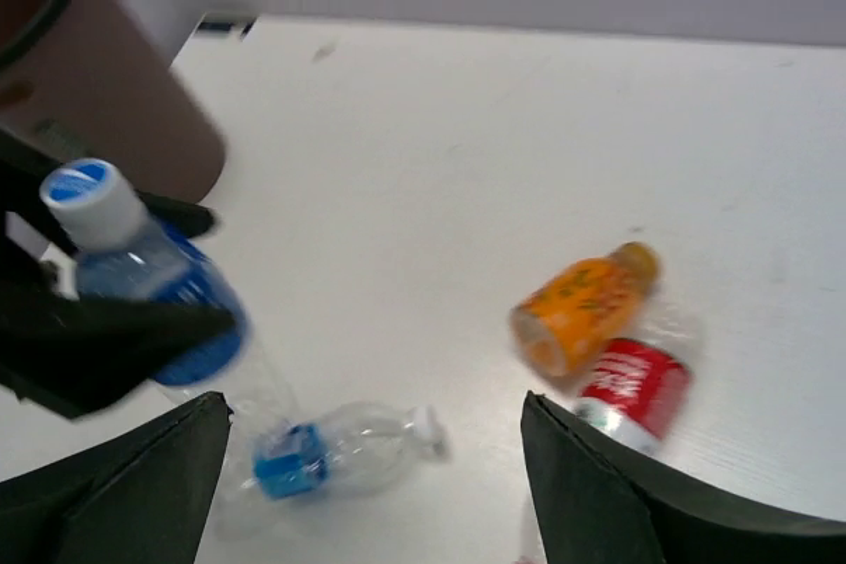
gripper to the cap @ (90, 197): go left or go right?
Left

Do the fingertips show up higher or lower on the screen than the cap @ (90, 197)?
Lower

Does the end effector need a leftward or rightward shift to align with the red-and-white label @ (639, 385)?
Right

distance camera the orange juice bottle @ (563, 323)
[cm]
39.0cm

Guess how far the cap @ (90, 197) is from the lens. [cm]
21.0cm

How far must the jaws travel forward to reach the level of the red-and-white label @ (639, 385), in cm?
13.0cm

